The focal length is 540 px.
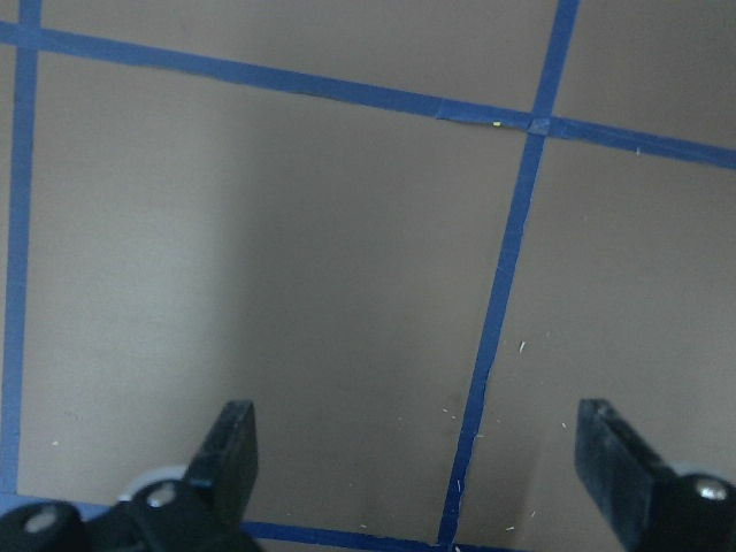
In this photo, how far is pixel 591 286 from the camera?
287 mm

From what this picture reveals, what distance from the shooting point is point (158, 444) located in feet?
0.950

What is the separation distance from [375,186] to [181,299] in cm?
11.5

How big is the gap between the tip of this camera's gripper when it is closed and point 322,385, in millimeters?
138

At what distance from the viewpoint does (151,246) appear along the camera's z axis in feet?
0.890

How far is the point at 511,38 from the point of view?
0.859 feet

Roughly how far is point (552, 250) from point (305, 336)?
138mm

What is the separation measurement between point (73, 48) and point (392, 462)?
264 mm

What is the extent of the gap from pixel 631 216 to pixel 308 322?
17.8cm

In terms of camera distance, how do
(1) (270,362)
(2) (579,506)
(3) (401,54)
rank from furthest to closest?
(2) (579,506) → (1) (270,362) → (3) (401,54)

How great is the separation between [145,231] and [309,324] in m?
0.095

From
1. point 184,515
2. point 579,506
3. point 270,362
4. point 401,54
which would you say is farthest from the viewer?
point 579,506

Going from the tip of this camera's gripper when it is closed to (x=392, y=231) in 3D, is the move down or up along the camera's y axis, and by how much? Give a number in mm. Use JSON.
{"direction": "up", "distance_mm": 61}

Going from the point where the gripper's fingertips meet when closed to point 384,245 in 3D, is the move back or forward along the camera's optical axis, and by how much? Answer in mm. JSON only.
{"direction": "forward", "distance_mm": 119}

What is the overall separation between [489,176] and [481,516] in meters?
0.192

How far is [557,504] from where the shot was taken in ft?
1.012

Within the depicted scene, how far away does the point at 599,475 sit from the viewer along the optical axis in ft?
0.418

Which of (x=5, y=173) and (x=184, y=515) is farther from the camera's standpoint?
(x=5, y=173)

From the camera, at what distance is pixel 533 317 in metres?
0.289

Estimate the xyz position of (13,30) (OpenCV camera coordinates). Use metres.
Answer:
(-0.170, -0.114, 0.249)

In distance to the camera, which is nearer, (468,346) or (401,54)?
(401,54)

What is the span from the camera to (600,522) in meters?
0.312

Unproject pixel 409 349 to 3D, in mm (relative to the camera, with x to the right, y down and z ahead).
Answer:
(17, 40, 288)

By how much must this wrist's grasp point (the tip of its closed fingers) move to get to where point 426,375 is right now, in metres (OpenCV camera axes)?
(0.015, 0.016, 0.132)

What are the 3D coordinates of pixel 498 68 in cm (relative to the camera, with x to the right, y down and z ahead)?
(6.0, -10.1, 26.4)

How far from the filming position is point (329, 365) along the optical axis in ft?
0.942

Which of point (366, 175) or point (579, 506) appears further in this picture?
point (579, 506)
